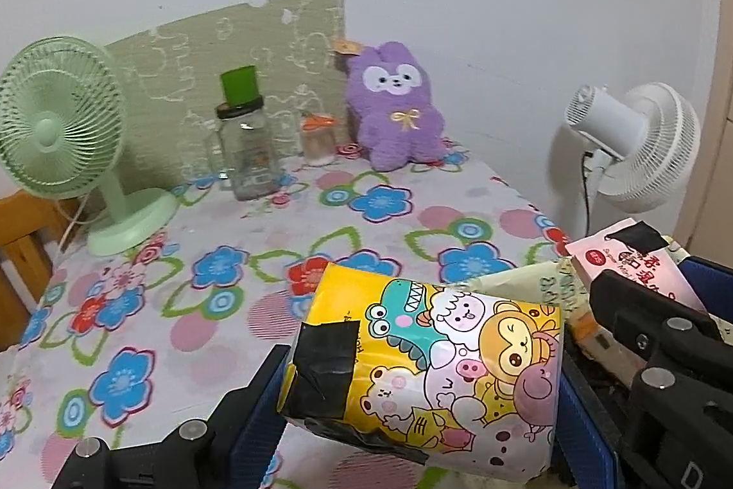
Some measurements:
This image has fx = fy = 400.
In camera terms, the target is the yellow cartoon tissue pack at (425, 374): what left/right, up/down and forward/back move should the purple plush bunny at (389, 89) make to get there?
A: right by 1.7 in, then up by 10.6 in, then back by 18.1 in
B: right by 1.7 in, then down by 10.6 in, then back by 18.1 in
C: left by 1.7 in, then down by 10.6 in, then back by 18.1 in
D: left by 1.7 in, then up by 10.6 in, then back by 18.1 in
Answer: B
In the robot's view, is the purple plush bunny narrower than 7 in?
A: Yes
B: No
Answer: A
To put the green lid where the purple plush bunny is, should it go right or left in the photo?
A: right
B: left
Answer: A
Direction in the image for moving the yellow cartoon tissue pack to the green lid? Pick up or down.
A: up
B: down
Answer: A
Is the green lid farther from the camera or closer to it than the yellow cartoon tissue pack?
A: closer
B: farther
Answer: B
